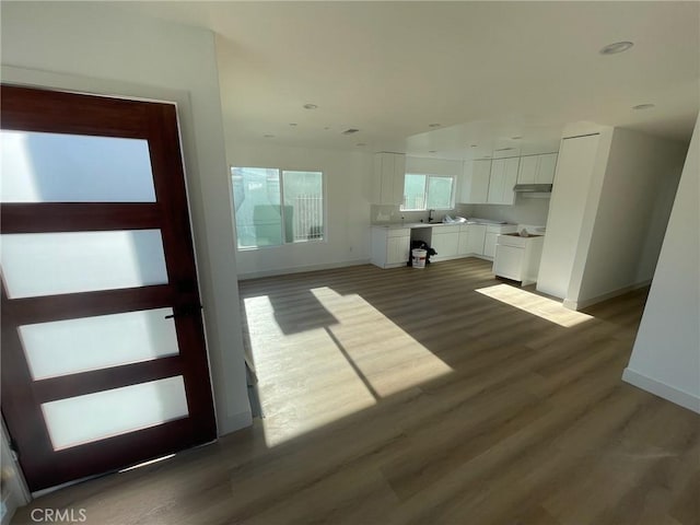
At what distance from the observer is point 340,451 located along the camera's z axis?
179 centimetres

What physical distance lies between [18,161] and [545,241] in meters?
5.53

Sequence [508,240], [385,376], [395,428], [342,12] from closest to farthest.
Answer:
[342,12]
[395,428]
[385,376]
[508,240]

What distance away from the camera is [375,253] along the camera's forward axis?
247 inches

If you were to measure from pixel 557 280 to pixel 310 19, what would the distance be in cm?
476

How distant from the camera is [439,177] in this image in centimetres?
720

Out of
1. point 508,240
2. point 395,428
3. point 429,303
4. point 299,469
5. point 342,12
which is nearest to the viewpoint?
point 342,12

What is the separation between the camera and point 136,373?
1.61 metres

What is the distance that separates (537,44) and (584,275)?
3573 mm

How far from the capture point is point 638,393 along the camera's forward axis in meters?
2.34

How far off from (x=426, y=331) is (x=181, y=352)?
259 centimetres

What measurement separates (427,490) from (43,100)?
275 centimetres

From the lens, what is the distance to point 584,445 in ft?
6.02

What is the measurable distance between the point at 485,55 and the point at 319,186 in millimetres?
4201

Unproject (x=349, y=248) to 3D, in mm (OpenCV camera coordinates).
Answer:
(-12, -310, 6160)

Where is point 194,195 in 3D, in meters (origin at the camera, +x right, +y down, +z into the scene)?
(-0.90, -0.39, 1.57)

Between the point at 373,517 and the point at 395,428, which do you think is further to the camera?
the point at 395,428

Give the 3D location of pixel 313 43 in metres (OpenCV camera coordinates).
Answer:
(-0.21, -1.28, 1.58)

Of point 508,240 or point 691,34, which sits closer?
point 691,34

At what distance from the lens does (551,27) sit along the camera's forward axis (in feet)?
4.53

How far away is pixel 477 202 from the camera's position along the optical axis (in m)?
7.14

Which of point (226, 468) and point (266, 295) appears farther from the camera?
point (266, 295)

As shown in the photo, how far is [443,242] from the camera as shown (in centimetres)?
674
